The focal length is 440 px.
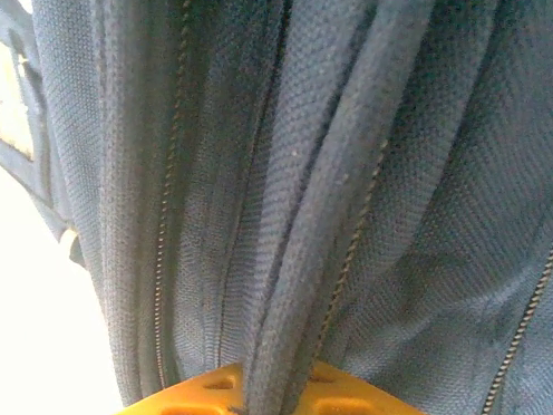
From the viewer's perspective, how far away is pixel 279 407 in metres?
0.067

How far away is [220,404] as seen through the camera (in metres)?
0.071

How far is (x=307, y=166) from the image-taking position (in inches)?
2.19

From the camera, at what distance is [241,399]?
7.1cm

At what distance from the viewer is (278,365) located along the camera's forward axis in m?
0.063

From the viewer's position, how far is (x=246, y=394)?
0.071 meters

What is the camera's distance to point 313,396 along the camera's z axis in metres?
0.073

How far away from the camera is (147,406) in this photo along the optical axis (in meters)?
0.069
